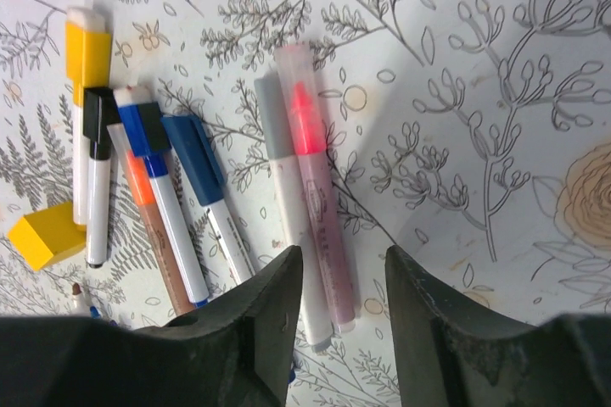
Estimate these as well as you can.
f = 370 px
| the pink highlighter near (293,57) left or right of hand | left |
| the black cap near (100,114) distance from fingertips | 5.0in |
| end effector tip to the yellow cap near (46,236) distance | 6.3in |
